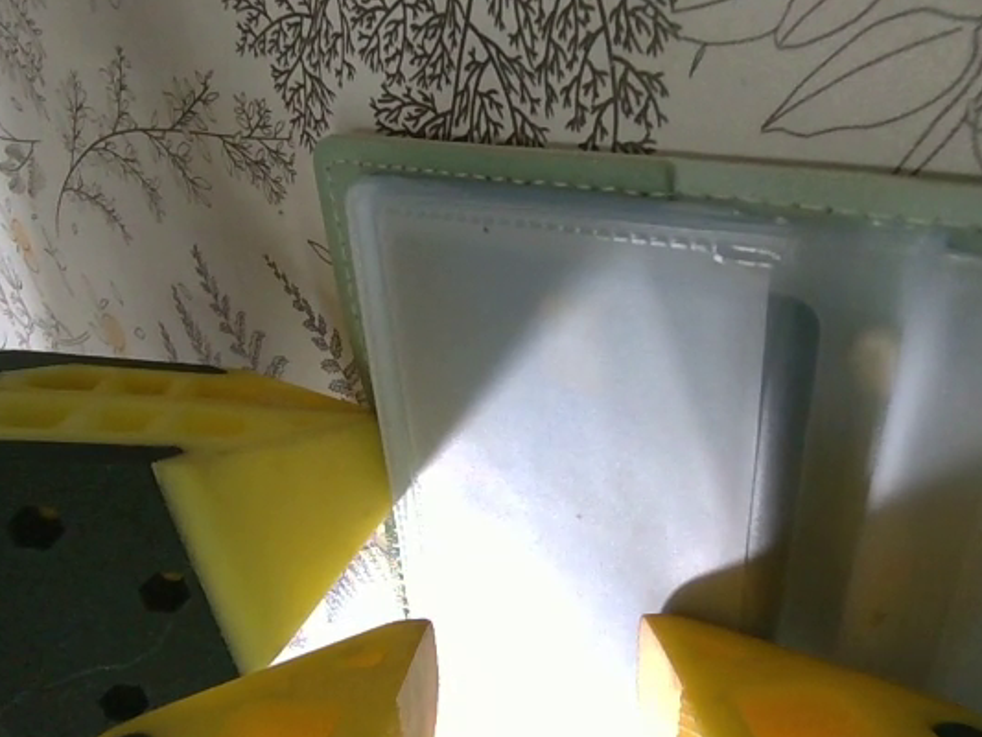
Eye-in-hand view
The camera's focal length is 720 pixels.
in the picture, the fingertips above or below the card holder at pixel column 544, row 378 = below
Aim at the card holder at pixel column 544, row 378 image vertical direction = up
